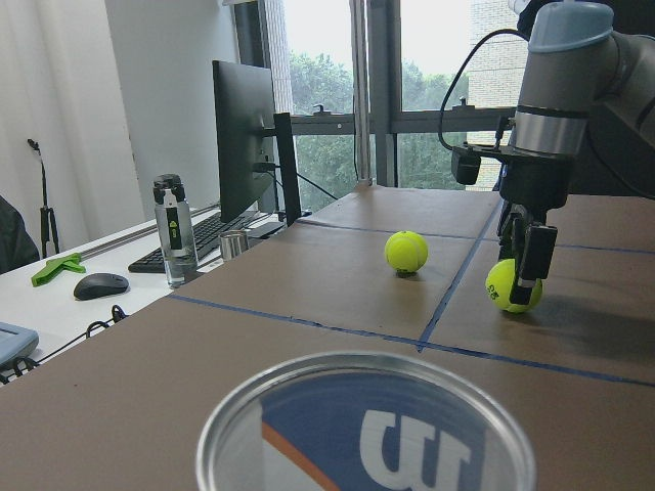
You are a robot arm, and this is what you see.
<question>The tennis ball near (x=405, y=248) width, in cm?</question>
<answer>6.6cm.</answer>
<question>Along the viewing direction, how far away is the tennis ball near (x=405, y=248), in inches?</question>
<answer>28.7in.</answer>
